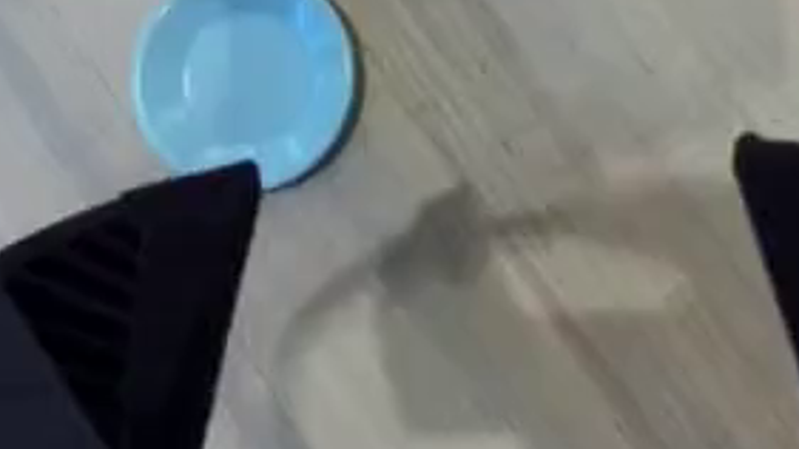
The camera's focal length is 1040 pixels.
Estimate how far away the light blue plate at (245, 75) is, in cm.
37.4
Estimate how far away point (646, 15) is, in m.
0.349
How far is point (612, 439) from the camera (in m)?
0.341
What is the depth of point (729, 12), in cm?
34.5
